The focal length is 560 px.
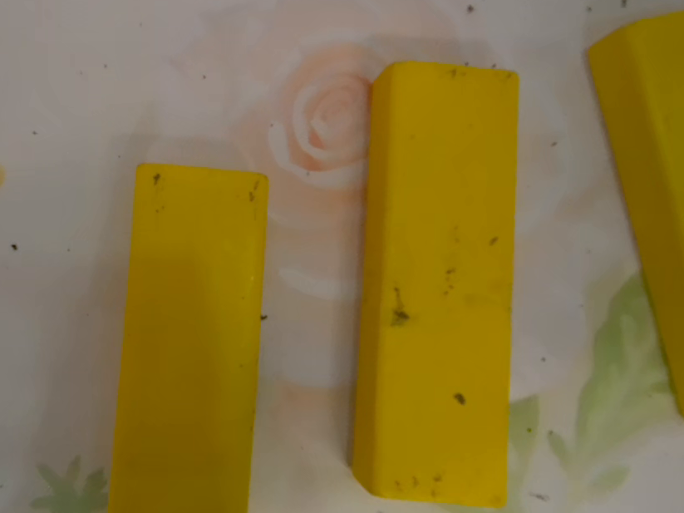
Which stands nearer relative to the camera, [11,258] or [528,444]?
[11,258]

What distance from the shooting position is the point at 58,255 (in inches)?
4.74

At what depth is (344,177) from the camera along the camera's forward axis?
141 millimetres

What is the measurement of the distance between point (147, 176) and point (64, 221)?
27 mm

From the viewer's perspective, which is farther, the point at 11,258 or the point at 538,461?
the point at 538,461

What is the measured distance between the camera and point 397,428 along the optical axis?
125 millimetres

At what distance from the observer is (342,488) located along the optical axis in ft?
0.447

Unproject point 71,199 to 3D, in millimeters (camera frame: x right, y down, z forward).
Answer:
(-64, -13, 122)

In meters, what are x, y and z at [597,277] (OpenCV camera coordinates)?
(0.058, 0.004, 0.154)

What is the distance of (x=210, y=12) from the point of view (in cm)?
13.4

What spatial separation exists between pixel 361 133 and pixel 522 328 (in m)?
0.058

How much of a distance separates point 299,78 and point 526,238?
66mm

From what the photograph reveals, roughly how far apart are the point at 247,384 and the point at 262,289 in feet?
0.063

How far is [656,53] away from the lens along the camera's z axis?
0.486 feet

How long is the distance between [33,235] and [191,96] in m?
0.050

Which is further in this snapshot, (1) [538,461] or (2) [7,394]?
(1) [538,461]

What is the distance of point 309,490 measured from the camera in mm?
134

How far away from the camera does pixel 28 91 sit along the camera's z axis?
12.1cm

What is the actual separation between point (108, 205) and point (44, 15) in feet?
0.155

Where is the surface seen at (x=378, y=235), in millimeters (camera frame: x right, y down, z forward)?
(7, -5, 131)

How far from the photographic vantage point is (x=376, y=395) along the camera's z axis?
4.95 inches
